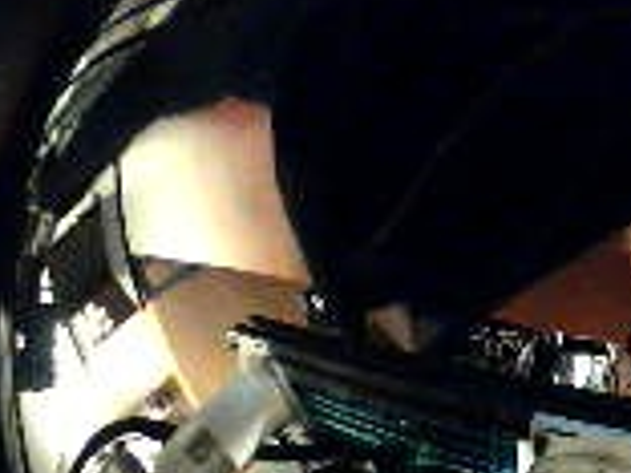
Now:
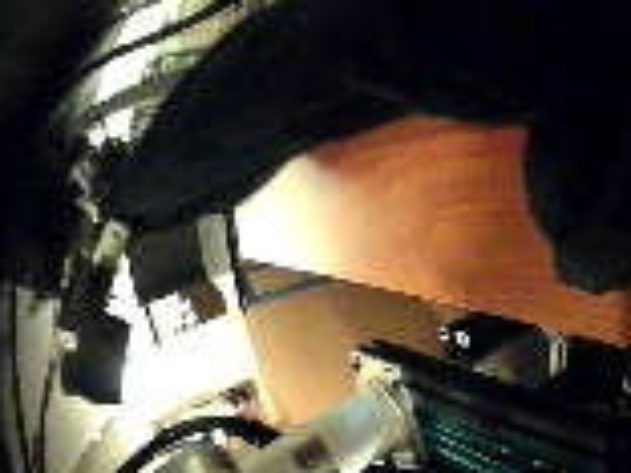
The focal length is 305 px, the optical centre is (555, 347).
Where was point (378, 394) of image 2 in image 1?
[256, 372]
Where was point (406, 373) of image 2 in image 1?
[278, 348]
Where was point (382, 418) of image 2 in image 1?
[264, 397]
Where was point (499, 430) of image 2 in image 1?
[362, 394]
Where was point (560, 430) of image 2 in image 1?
[411, 389]
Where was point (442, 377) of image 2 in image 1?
[305, 348]
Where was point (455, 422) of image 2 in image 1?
[325, 391]
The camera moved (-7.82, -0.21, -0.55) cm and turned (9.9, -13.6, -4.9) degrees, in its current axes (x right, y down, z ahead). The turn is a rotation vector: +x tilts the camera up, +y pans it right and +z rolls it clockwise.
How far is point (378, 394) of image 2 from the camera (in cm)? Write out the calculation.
In image 1: (256, 372)
Lens distortion: too large to triangulate
Depth ≈ 39.0 cm
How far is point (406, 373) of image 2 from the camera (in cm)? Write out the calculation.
In image 1: (278, 348)
Lens distortion: too large to triangulate
Depth ≈ 36.7 cm
